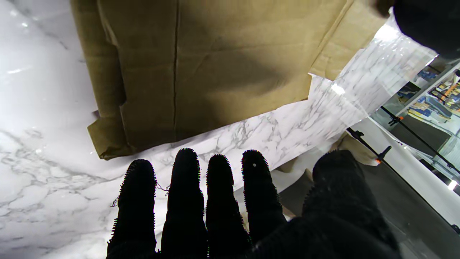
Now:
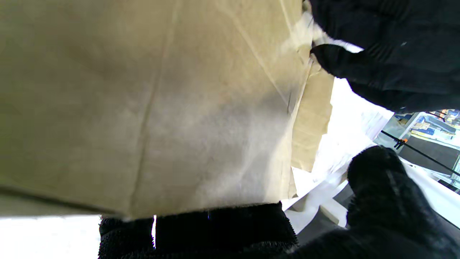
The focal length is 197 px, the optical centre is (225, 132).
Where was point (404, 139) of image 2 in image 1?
[400, 117]
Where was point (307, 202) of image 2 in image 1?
[295, 165]
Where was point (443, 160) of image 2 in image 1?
[430, 142]
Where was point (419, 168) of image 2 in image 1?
[405, 146]
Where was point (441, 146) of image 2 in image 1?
[433, 128]
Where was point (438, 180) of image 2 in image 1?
[420, 159]
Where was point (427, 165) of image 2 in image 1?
[414, 144]
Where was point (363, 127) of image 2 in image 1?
[370, 95]
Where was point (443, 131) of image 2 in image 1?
[439, 114]
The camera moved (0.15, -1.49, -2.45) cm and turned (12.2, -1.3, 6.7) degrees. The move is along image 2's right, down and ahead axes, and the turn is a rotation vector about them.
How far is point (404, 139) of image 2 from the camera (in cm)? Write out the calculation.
Same point in image 1: (400, 117)
Lens distortion: small
Corrected for the turn = (400, 117) rotated by (-12.2, 1.3, -6.7) degrees = (407, 138)
Shift in x = 407 - 404 = 3 px, too small to triangulate
Depth ≈ 182.3 cm
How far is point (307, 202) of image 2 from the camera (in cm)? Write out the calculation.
Same point in image 1: (295, 165)
Lens distortion: small
Corrected for the turn = (295, 165) rotated by (-12.2, 1.3, -6.7) degrees = (310, 201)
Shift in x = 310 - 307 = 3 px, too small to triangulate
Depth ≈ 84.6 cm
